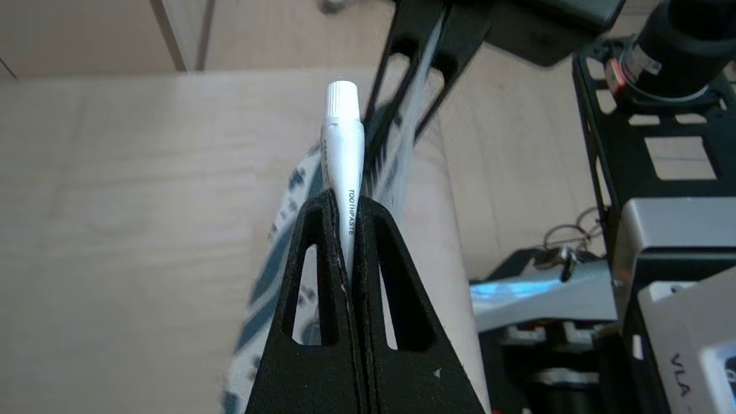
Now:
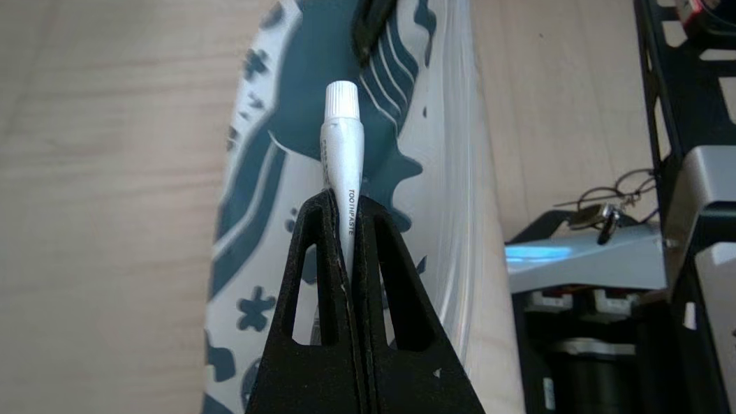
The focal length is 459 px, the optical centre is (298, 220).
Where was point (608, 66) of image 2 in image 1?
[563, 113]
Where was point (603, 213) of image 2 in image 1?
[562, 255]
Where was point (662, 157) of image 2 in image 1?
[605, 207]
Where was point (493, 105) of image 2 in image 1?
[462, 151]
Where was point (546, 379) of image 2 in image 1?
[525, 410]
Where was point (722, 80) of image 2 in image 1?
[647, 141]
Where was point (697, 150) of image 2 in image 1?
[631, 202]
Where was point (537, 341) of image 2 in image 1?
[515, 373]
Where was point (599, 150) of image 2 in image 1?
[560, 190]
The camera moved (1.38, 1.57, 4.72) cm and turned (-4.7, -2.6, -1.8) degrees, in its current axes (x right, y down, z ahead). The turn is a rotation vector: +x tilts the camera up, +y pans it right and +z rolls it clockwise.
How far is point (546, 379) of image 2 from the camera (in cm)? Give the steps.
Same point in image 1: (525, 410)
Lens distortion: small
With the camera's turn undone = (525, 410) rotated by (4.7, 2.6, 1.8) degrees = (539, 378)
Shift in x = 539 − 546 = -7 px, too small to triangulate
Depth ≈ 63.6 cm
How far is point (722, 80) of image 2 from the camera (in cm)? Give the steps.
Same point in image 1: (647, 141)
Lens distortion: too large to triangulate
Depth ≈ 39.9 cm
